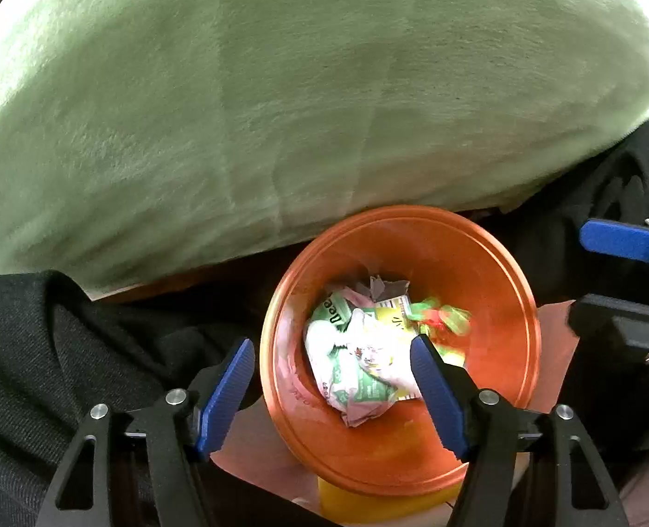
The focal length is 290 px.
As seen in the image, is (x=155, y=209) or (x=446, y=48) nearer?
(x=446, y=48)

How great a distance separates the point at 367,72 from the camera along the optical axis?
0.258ft

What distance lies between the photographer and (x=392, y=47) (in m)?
0.069

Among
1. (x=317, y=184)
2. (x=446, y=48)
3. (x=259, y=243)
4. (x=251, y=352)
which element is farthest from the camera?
(x=259, y=243)

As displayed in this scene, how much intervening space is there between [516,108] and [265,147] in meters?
0.121

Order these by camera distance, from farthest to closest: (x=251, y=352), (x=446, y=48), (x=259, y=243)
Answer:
(x=259, y=243), (x=251, y=352), (x=446, y=48)

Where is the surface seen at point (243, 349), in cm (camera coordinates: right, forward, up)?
(-3.2, 10.4, -3.3)

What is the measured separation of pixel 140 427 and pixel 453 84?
159mm

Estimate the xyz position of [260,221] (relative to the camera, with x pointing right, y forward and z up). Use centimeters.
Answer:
(-3.7, 16.0, 2.4)

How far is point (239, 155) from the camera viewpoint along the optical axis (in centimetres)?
10.3

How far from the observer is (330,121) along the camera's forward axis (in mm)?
99

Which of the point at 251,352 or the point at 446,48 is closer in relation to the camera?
the point at 446,48

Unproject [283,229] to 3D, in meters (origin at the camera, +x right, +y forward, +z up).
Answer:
(-0.026, 0.180, 0.022)

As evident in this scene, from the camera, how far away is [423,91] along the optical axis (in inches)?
3.54

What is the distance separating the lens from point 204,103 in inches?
2.91

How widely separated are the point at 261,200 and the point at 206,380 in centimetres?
9.1

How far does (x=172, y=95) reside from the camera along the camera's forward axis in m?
0.066

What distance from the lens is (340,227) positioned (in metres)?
0.180

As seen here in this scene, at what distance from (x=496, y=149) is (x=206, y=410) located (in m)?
0.188

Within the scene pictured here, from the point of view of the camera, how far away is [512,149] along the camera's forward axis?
0.454ft

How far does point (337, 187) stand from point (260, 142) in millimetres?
56

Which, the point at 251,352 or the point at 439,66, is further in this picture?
the point at 251,352
